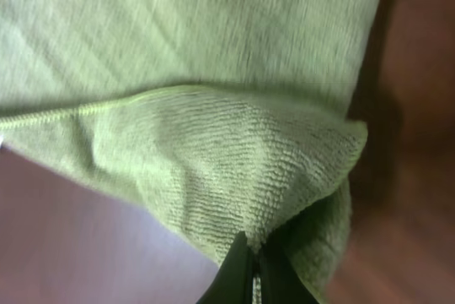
Q: Lateral offset, tool tip to the green cloth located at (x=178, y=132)? No need to be exact.
A: 4 cm left.
Q: In this wrist-cam shot, should you move up or down to point straight at the green cloth?
A: Up.
Q: How far forward until the jaws are level with the green cloth? No need to be exact.
A: 6 cm.
